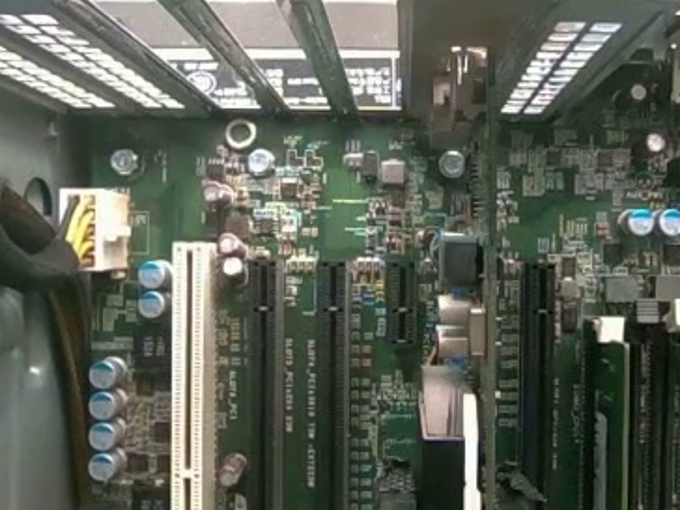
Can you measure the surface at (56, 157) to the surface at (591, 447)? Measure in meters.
0.182 m

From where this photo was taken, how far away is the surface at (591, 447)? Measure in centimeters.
21.5 cm

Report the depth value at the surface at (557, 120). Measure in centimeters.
21.9 cm

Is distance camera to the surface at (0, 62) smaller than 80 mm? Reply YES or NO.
NO

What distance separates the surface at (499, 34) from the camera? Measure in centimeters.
13.7 cm

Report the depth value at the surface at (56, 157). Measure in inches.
8.9 in

